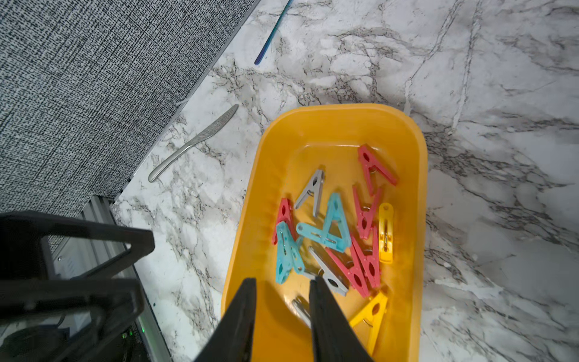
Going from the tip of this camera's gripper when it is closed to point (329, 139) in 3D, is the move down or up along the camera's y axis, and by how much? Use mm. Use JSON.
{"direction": "up", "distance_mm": 94}

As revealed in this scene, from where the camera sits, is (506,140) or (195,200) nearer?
(506,140)

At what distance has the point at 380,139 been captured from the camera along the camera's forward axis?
0.23 m

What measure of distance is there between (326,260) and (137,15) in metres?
0.51

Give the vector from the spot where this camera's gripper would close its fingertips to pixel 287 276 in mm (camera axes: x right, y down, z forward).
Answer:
(6, 61, 146)

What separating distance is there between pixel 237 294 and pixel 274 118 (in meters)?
0.28

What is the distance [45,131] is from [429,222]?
2.013 ft

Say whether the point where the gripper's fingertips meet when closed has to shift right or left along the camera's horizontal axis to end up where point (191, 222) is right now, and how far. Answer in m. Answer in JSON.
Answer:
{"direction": "left", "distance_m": 0.148}

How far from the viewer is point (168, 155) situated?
40.4 centimetres

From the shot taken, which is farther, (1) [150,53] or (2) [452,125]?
(1) [150,53]

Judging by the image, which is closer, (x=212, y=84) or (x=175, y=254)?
(x=175, y=254)

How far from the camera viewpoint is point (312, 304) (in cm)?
7.5

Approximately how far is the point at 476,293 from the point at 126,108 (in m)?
0.61

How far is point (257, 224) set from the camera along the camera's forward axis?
0.23 meters

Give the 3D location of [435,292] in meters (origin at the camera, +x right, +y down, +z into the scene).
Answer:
(0.144, 0.102, 0.190)

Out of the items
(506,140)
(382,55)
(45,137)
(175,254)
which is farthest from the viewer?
(45,137)

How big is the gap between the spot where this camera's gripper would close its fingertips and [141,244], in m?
0.12

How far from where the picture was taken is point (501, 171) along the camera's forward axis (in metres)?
0.20

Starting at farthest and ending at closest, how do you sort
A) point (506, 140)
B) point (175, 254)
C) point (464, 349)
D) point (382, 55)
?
point (175, 254), point (382, 55), point (506, 140), point (464, 349)

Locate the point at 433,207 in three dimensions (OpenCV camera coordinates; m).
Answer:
(0.156, 0.030, 0.208)

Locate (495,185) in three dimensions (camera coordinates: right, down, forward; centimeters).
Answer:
(20.4, 0.9, 19.4)

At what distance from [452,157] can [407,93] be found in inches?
3.48

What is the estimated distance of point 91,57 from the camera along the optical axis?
36.0cm

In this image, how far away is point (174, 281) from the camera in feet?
1.03

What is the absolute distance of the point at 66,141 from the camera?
0.39 metres

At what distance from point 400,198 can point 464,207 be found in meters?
0.06

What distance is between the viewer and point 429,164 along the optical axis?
0.22 meters
